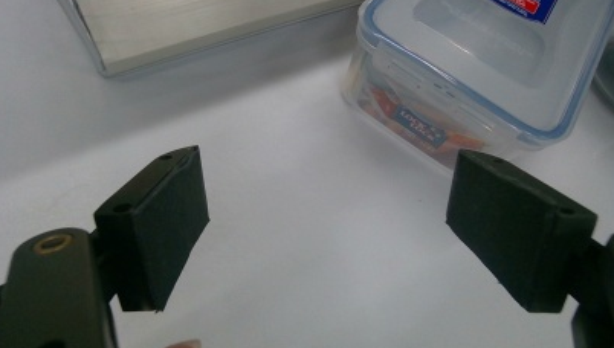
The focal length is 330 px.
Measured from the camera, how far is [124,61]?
0.667 feet

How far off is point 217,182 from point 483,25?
0.567 ft

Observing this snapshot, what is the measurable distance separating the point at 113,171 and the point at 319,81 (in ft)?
0.48

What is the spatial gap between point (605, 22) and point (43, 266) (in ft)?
0.95

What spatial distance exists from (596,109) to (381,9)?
222 millimetres

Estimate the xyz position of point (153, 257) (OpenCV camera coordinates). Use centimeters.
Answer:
(-3.5, 1.9, 7.5)

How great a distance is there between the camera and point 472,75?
0.17 m

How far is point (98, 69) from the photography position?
20.2 cm

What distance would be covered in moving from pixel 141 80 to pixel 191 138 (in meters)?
0.06

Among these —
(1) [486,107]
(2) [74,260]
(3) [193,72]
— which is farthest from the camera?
(3) [193,72]

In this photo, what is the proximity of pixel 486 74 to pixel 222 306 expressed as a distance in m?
0.18

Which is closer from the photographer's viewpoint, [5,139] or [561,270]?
[561,270]

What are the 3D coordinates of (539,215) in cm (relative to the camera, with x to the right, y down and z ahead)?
(5.2, 0.9, 7.4)

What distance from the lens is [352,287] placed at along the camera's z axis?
180 mm

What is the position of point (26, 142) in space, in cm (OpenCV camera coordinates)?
(-15.8, -1.8, 18.3)

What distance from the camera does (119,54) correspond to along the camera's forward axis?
0.20 m

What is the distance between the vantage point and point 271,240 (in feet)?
0.60

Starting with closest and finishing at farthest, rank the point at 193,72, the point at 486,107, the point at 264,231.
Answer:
1. the point at 486,107
2. the point at 264,231
3. the point at 193,72

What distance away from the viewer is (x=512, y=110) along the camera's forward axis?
160mm

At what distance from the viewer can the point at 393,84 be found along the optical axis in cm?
18.9

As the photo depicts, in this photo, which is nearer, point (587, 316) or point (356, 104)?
point (587, 316)

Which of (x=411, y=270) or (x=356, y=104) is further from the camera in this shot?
(x=356, y=104)

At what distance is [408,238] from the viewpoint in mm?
198
